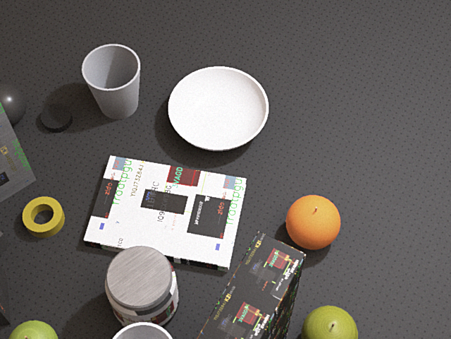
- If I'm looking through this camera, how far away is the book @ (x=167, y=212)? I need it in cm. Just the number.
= 102.1
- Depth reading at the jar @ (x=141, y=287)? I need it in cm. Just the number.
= 88.5
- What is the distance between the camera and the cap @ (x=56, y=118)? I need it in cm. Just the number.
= 110.7
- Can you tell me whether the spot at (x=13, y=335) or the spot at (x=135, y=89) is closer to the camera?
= spot at (x=13, y=335)
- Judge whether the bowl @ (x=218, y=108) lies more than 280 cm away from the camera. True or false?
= False
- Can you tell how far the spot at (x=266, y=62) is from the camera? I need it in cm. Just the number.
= 117.5
